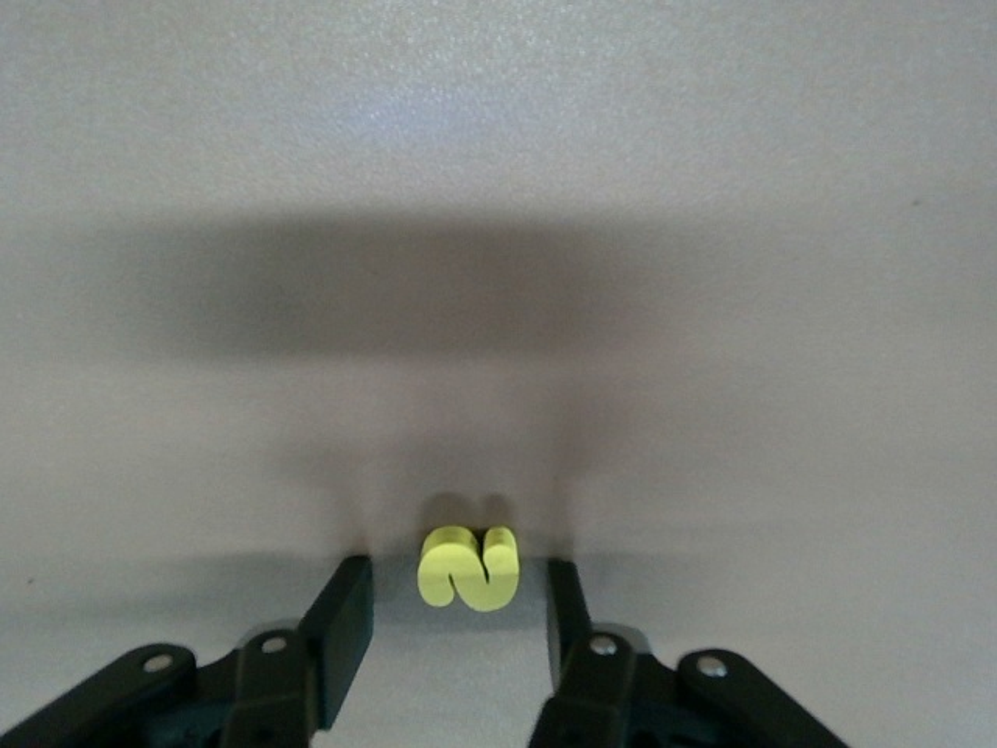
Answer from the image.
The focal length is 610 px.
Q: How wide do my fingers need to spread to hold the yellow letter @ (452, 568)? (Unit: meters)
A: Just about 0.024 m.
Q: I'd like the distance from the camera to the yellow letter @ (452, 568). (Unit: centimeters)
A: Maybe 14.5 cm.
